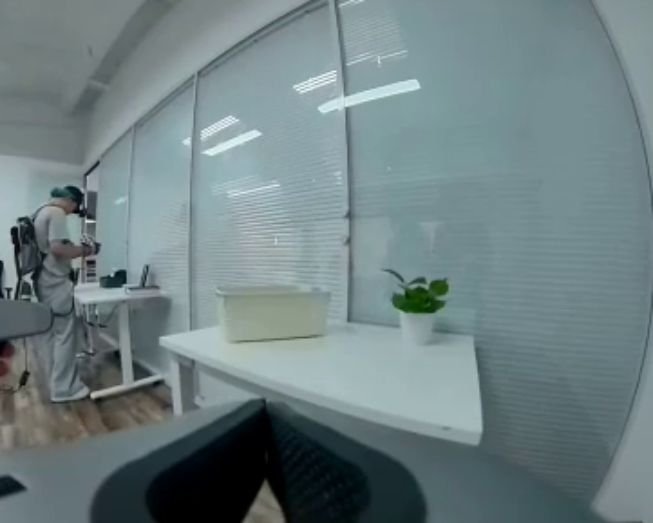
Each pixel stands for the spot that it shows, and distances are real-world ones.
[request] How far is it from the point at 359,44 over to the point at 37,180? Roughly is fine.
[reply] 445 cm
[request] At what distance from the camera does the point at 37,180 appear? Roughly is fine.
[reply] 250 cm
[request] Report the depth value at the point at 62,306. Roughly is fine.
[reply] 129 cm
[request] Please tell me the depth of the point at 272,192 as seen from the camera. Roughly is fine.
[reply] 129 cm
[request] For this image, determine the depth of the point at 310,96. Roughly is fine.
[reply] 119 cm
[request] Measure the straight-line distance from the point at 51,409 to the point at 87,417. Roughly is fine.
[reply] 31 cm
[request] What is the depth value of the point at 87,417? Roughly is fine.
[reply] 115 cm
